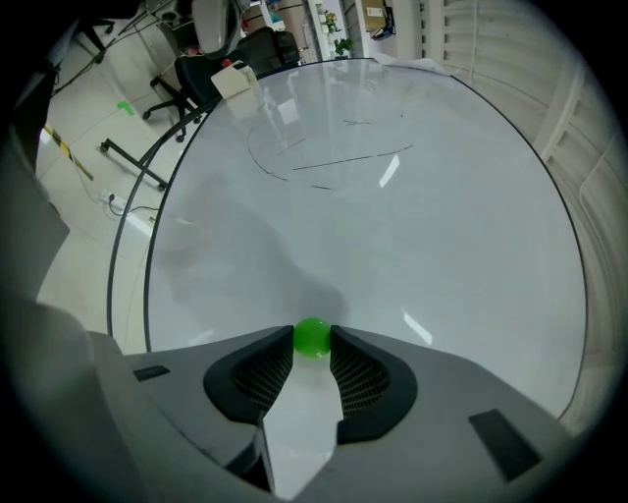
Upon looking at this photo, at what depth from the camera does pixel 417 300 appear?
10.5cm

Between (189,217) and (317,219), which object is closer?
(317,219)

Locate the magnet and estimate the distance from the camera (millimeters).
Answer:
(314, 338), 99 millimeters

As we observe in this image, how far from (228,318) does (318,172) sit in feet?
0.611

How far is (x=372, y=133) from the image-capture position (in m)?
0.159

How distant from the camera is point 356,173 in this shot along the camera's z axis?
0.146 metres

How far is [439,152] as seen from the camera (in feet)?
0.440

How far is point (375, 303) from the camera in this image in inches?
4.40

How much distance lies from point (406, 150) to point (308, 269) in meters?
0.182

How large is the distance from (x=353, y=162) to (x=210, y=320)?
24.1 centimetres

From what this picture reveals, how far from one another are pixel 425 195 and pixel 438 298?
0.100 m

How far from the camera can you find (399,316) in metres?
0.105

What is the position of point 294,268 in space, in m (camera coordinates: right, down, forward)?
(-0.017, 0.017, 0.133)

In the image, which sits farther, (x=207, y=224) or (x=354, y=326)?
(x=207, y=224)

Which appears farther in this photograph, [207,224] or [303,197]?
[207,224]

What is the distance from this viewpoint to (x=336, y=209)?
0.139 meters

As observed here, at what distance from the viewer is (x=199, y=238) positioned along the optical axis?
0.170 m

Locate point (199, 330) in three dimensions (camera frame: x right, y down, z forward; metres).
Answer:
(-0.135, 0.096, 0.136)
